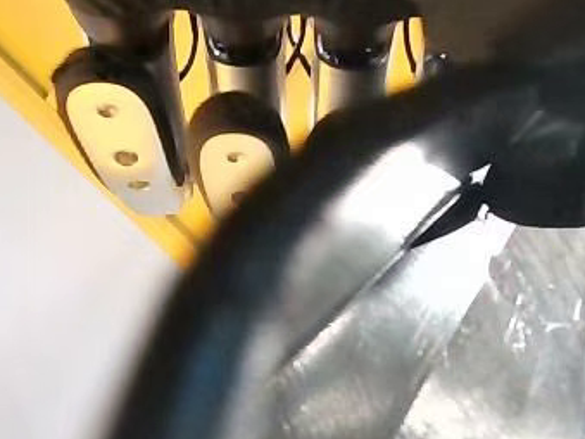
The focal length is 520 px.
Which would the camera see as farther away: pixel (x=558, y=142) or pixel (x=95, y=166)? Of the two, pixel (x=558, y=142) and pixel (x=95, y=166), the farther is pixel (x=95, y=166).
What's the depth to pixel (x=518, y=64), in millimetres? From where the picture was taken, pixel (x=518, y=64) is about 72 millimetres away.
Is pixel (x=506, y=182) less than 150 millimetres away from where the picture was taken? Write 1 for yes and 0 for no. 1
